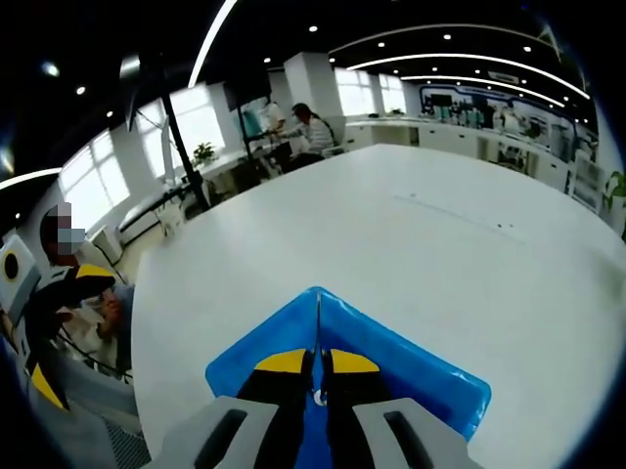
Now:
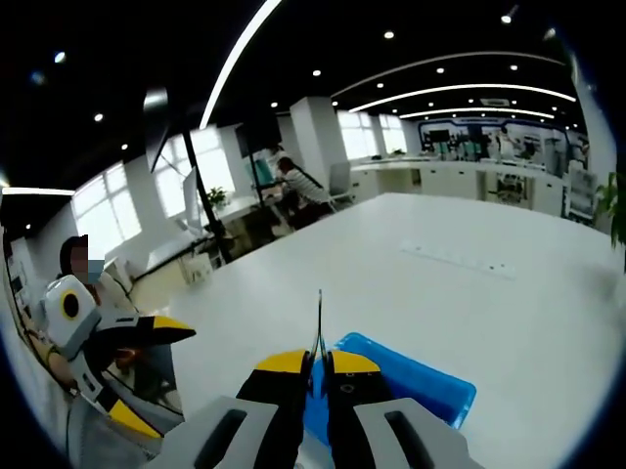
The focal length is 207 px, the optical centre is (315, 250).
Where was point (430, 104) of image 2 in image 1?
[434, 68]
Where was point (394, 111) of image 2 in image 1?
[395, 72]
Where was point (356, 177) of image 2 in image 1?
[351, 132]
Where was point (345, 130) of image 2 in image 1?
[342, 86]
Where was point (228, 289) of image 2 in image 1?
[198, 240]
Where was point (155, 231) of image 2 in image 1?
[141, 192]
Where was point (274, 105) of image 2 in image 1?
[267, 60]
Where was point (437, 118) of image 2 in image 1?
[440, 84]
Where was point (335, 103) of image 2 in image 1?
[332, 59]
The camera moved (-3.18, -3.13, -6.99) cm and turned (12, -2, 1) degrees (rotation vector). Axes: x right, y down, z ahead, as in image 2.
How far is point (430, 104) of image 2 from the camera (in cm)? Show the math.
Match in image 1: (434, 68)
Lens distortion: too large to triangulate
Estimated depth ≈ 401.9 cm
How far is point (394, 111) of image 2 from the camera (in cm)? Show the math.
Match in image 1: (395, 72)
Lens distortion: too large to triangulate
Estimated depth ≈ 496.8 cm
